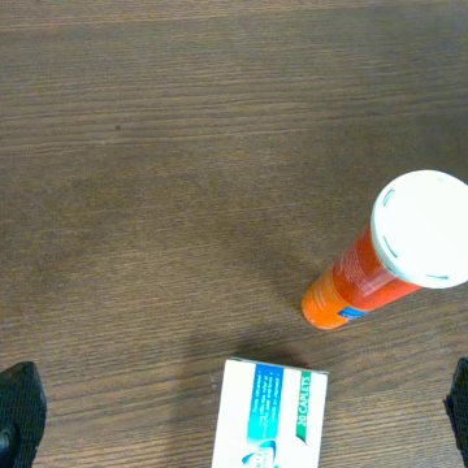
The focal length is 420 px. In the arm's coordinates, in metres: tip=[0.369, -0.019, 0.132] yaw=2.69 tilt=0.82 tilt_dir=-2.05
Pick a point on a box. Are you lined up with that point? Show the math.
Box: pixel (271, 415)
Where the gripper would land if lowered straight down: (240, 389)
Error right in the picture ≈ 0.015 m
Error up in the picture ≈ -0.010 m
Picture right, in the arm's axes = (cos(yaw), sin(yaw)) = (cos(2.69), sin(2.69)) = (-0.900, 0.436)
Picture up, in the arm's axes = (-sin(yaw), cos(yaw)) = (-0.436, -0.900)
Move = error right · picture right + error up · picture up = 0.015 · (-0.900, 0.436) + (-0.010) · (-0.436, -0.900) = (-0.009, 0.016) m
New position = tip + move = (0.369, -0.019) + (-0.009, 0.016) = (0.360, -0.003) m
Distance to move = √((-0.009)² + 0.016²) = 0.018 m
Lined up (within 0.02 m)? 0.018 < 0.02, so yes
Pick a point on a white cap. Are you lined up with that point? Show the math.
White cap: pixel (433, 233)
Where the gripper would land if lowered straight down: (240, 389)
Error right in the picture ≈ 0.051 m
Error up in the picture ≈ 0.041 m
Picture right, in the arm's axes = (cos(yaw), sin(yaw)) = (cos(2.69), sin(2.69)) = (-0.900, 0.436)
Picture up, in the arm's axes = (-sin(yaw), cos(yaw)) = (-0.436, -0.900)
Move = error right · picture right + error up · picture up = 0.051 · (-0.900, 0.436) + 0.041 · (-0.436, -0.900) = (-0.064, -0.015) m
New position = tip + move = (0.369, -0.019) + (-0.064, -0.015) = (0.305, -0.034) m
Distance to move = √((-0.064)² + (-0.015)²) = 0.066 m
Lined up (within 0.02 m)? 0.066 ≥ 0.02, so no
